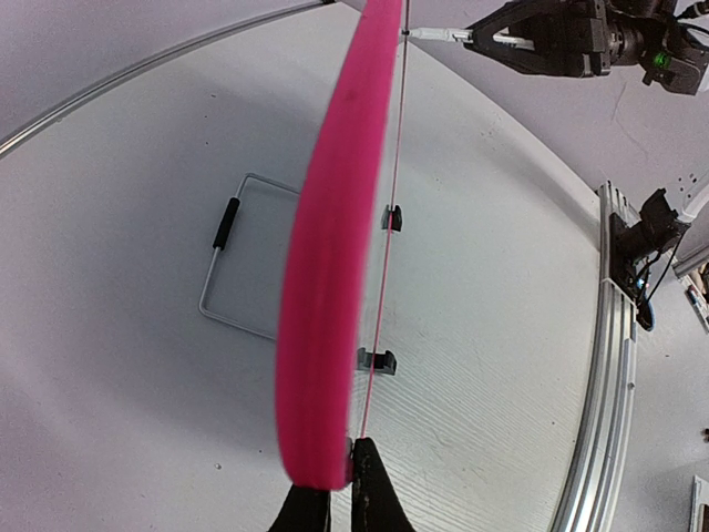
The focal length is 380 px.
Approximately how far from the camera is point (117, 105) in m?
0.36

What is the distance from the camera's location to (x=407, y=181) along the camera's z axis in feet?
1.49

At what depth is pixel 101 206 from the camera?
0.981 ft

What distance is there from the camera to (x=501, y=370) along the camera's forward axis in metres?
0.37

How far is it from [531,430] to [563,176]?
19.93 inches

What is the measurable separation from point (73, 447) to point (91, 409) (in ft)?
0.11

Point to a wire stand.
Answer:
(226, 224)

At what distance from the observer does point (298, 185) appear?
0.39m

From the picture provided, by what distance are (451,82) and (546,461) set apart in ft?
2.12

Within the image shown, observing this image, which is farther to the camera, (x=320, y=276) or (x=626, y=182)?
(x=626, y=182)

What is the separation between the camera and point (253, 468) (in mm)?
247

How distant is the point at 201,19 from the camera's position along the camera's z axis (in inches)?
18.34

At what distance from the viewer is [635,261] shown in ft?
1.77

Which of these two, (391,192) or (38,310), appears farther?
(391,192)

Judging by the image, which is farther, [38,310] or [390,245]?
[390,245]

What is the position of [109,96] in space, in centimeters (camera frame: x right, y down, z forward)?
(-28.1, -19.3, 36.0)

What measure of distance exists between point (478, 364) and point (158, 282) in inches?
12.34

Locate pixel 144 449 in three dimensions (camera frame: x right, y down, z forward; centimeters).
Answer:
(-14.6, 13.9, 22.4)
